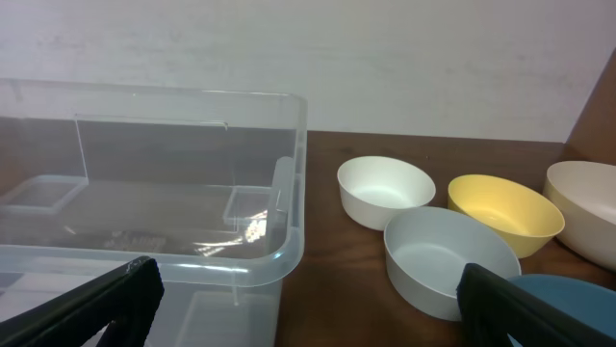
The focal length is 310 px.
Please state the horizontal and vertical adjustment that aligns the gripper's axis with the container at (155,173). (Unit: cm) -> 20 to the left / 10 down
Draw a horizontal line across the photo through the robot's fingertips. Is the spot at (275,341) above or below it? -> below
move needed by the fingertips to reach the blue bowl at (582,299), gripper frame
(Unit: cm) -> 20 to the right / 11 down / 10 forward
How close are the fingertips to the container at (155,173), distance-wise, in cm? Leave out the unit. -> 36
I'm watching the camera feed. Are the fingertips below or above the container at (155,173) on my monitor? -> below
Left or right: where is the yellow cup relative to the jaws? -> right
